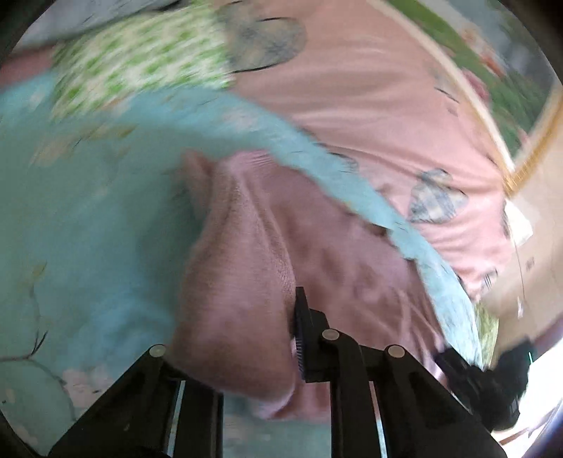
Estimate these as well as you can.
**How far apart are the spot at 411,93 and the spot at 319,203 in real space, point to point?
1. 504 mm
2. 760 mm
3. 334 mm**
3

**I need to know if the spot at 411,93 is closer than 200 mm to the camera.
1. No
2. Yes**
1

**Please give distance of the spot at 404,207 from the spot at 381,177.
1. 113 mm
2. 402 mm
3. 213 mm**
1

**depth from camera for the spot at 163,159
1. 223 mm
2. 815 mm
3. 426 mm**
1

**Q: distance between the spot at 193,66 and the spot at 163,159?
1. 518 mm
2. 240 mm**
2

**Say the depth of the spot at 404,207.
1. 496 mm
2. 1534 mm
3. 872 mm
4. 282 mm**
1

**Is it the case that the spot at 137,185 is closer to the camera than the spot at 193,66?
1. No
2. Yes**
2

